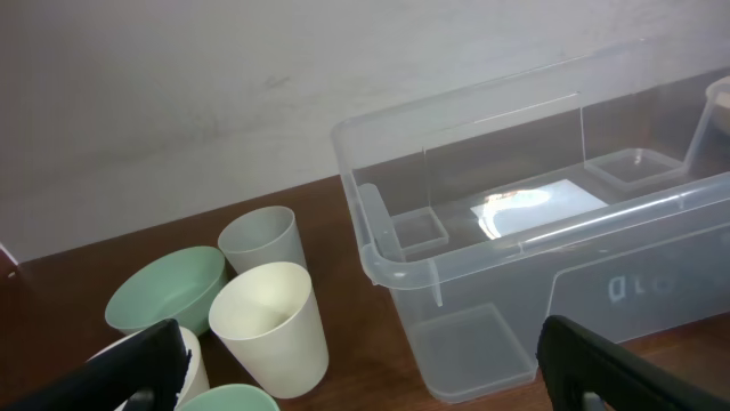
**How far should the hand move laterally to line up with the container at (536, 183)?**
Something like 20.9 centimeters right.

**How much do the fingers need to go left or right to get in line with the bowl at (171, 290)?**
Estimate: 23.1 centimeters left.

**Tell me how much farther the gripper must advance to line up with the bowl at (171, 290).**
I'd say 27.6 centimeters.

**Camera-to-container at (536, 183) range?**
I'd say 45.5 centimeters.

